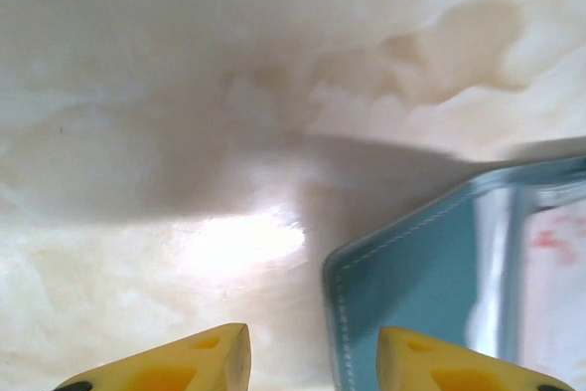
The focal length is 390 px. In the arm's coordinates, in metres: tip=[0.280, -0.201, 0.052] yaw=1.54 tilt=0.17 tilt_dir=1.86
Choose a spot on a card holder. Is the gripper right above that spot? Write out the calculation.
Card holder: pixel (415, 275)
Spot straight below the gripper: (295, 259)
Error right in the picture ≈ 0.040 m
Error up in the picture ≈ -0.008 m
Picture right, in the arm's axes = (cos(yaw), sin(yaw)) = (cos(1.54), sin(1.54)) = (0.031, 1.000)
Picture up, in the arm's axes = (-sin(yaw), cos(yaw)) = (-1.000, 0.031)
Move = error right × picture right + error up × picture up = 0.040 × (0.031, 1.000) + (-0.008) × (-1.000, 0.031) = (0.009, 0.040) m
New position = tip + move = (0.280, -0.201) + (0.009, 0.040) = (0.289, -0.161) m
Length of the move = √(0.009² + 0.040²) = 0.041 m
Lined up (within 0.02 m)? 0.041 ≥ 0.02, so no
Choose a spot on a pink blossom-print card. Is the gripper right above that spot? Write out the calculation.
Pink blossom-print card: pixel (579, 270)
Spot straight below the gripper: (295, 259)
Error right in the picture ≈ 0.094 m
Error up in the picture ≈ -0.004 m
Picture right, in the arm's axes = (cos(yaw), sin(yaw)) = (cos(1.54), sin(1.54)) = (0.031, 1.000)
Picture up, in the arm's axes = (-sin(yaw), cos(yaw)) = (-1.000, 0.031)
Move = error right × picture right + error up × picture up = 0.094 × (0.031, 1.000) + (-0.004) × (-1.000, 0.031) = (0.007, 0.094) m
New position = tip + move = (0.280, -0.201) + (0.007, 0.094) = (0.287, -0.107) m
Length of the move = √(0.007² + 0.094²) = 0.094 m
Lined up (within 0.02 m)? 0.094 ≥ 0.02, so no
